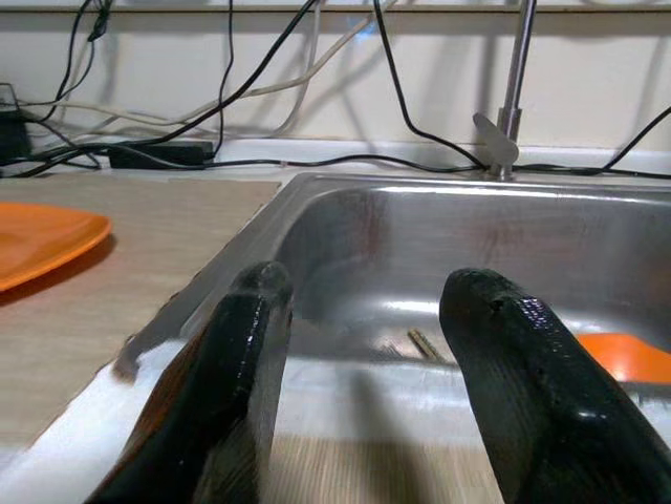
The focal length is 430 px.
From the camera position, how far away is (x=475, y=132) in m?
0.598

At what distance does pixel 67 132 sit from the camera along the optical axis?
633 millimetres

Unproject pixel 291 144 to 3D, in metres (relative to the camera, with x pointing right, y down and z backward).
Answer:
(-0.065, -0.149, -0.616)

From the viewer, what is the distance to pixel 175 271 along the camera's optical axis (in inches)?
10.26

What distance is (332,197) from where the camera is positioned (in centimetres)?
49.0

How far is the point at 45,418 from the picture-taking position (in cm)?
13.7

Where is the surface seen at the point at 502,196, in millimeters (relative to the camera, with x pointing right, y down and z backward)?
(207, -61, -519)

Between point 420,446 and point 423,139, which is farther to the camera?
point 423,139

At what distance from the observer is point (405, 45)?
0.560 meters

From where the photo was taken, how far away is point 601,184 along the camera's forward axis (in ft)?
1.777

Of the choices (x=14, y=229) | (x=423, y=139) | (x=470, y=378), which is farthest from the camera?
(x=423, y=139)

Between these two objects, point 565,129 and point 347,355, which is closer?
point 347,355

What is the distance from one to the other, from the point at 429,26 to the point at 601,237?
34.7cm

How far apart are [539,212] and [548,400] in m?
0.513

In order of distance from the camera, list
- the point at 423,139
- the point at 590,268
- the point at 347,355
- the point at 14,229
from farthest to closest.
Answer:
the point at 423,139 > the point at 590,268 > the point at 14,229 > the point at 347,355

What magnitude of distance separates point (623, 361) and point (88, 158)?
0.710 meters

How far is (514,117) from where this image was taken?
1.706 feet

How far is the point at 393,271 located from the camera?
1.819 feet

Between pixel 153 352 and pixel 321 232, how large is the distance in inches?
12.24

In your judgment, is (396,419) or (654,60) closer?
(396,419)

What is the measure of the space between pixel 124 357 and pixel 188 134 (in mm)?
504

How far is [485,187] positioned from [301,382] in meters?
0.441

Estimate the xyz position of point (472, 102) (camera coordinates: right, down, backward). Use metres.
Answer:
(0.190, -0.199, -0.581)
